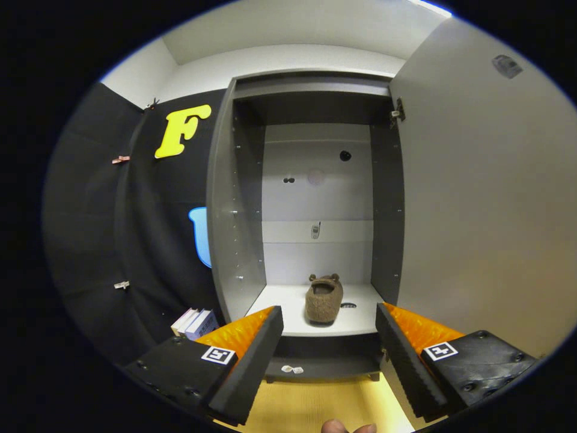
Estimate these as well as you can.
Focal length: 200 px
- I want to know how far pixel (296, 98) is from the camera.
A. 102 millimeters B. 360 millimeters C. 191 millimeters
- B
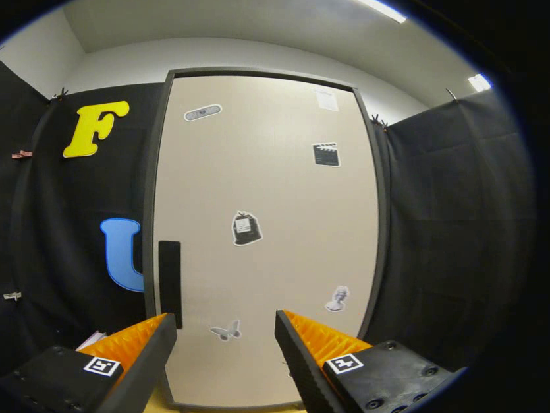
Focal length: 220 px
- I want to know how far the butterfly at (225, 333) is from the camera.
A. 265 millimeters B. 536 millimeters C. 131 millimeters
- A
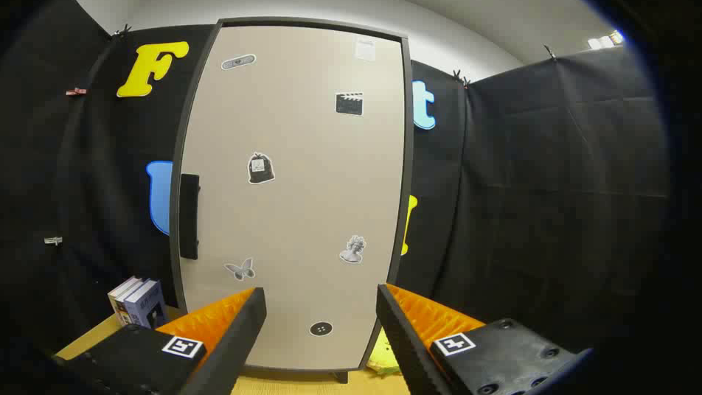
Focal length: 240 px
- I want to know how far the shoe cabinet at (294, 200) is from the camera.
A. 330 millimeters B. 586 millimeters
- A
